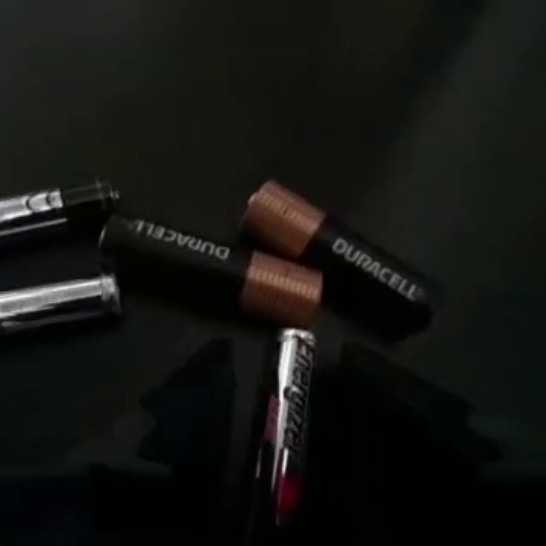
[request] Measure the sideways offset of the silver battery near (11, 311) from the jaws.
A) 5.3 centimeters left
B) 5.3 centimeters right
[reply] A
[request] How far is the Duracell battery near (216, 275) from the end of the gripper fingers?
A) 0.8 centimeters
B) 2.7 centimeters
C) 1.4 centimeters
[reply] B
